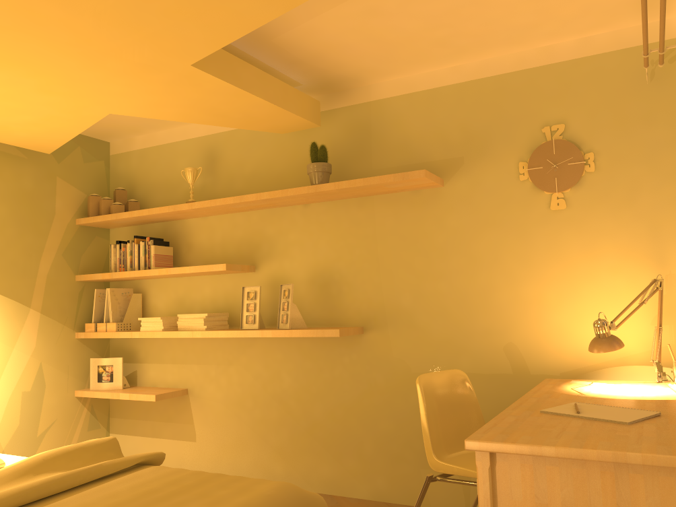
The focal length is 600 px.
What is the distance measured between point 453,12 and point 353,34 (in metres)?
0.49

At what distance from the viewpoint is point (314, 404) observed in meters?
3.58

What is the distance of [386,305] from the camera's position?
340cm

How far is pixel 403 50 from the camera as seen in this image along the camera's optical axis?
3.09 m

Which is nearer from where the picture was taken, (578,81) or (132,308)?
(578,81)

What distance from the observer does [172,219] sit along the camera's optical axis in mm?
4153

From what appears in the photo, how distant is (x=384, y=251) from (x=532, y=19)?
4.62 feet

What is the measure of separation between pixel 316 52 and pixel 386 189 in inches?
32.0

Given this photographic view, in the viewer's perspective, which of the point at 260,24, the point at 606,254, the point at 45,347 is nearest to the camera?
the point at 260,24

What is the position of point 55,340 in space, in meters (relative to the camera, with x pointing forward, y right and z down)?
(4.02, -1.91, 0.59)

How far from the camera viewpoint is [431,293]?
3.28 metres

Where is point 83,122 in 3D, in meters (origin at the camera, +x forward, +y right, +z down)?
(3.29, -1.40, -0.72)

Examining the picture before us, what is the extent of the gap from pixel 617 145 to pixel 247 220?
2.21 m

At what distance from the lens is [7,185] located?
150 inches

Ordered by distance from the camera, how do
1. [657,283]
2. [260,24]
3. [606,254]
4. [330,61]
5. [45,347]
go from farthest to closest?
1. [45,347]
2. [330,61]
3. [606,254]
4. [657,283]
5. [260,24]

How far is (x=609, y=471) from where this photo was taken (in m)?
1.51

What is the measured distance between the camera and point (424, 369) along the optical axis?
3274mm

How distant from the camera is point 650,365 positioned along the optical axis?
277 cm

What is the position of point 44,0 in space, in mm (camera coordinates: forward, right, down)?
(2006, -988, -851)

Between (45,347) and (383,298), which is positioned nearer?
(383,298)

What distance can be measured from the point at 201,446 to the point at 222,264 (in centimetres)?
128

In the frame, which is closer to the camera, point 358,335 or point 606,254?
point 606,254

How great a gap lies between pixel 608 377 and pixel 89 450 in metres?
2.43
